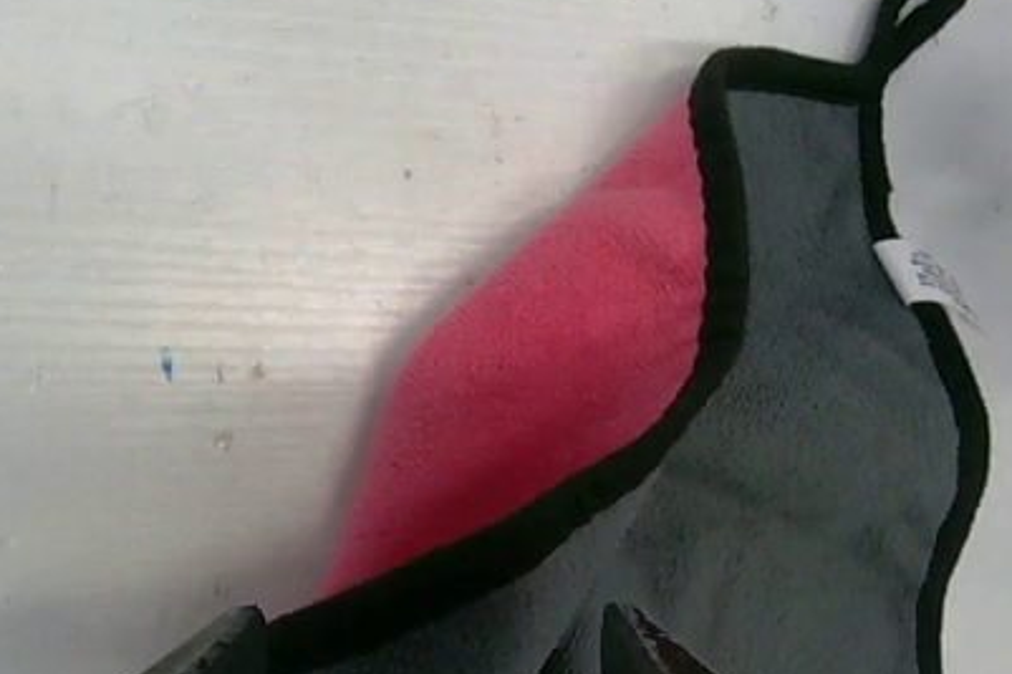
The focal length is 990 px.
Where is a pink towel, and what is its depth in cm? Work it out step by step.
Location: (566, 357)
Opposite edges: (328, 574), (703, 228)
Size in pixels = sqrt((703 - 328)**2 + (574 - 228)**2) = 510 px
Real size ~ 11.1 cm
Distance from the camera = focal length * real size / size in pixels = 990 * 11.1 / 510 = 21.5 cm
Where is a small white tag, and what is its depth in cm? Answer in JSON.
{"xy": [914, 271], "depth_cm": 26.3}
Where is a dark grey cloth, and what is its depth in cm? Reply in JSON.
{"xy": [831, 496], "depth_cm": 25.7}
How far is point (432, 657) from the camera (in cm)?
17.6
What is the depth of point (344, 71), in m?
0.210
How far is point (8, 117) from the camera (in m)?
0.184
